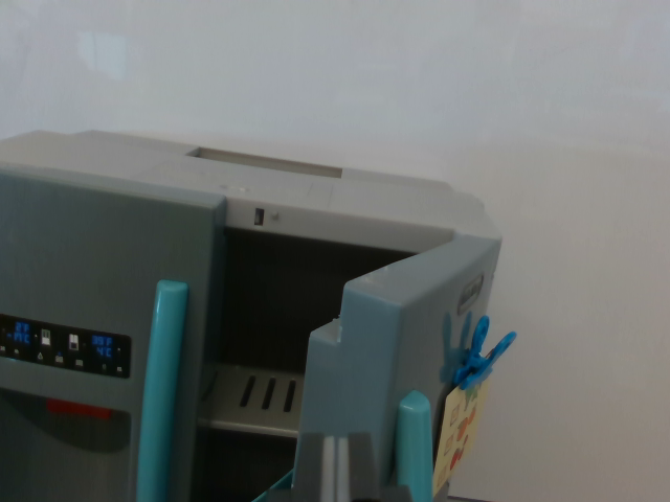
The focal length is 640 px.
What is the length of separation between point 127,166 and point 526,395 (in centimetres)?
43.6

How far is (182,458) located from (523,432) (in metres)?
0.371

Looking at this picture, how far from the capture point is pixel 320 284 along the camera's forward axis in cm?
55.1

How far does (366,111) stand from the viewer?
57.5 centimetres

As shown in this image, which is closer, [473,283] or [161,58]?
[473,283]

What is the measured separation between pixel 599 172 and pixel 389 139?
190 millimetres

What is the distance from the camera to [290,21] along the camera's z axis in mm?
560

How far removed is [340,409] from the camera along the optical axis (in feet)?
0.923

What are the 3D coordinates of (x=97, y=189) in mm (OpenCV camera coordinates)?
(-137, -39, 366)

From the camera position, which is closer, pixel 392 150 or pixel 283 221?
pixel 283 221

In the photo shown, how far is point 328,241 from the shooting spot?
39.9 cm

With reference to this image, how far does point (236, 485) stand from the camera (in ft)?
1.569

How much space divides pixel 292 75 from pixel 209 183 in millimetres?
198

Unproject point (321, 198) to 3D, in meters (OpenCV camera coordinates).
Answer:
(-0.012, -0.040, 0.425)

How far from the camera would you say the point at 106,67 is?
0.581 metres

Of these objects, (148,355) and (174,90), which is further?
(174,90)

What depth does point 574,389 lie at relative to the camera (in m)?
0.631

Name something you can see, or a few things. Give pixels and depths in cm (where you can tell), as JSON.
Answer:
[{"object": "blue clip", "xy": [481, 354]}, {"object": "slotted grey shelf", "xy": [257, 396], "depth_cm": 51.1}, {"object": "grey toy fridge", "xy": [314, 200], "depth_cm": 41.9}, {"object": "plain white wall", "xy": [419, 73], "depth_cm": 56.4}, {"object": "teal handle", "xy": [162, 387], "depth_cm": 37.6}, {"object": "small coloured card", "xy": [461, 429], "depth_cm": 39.9}]
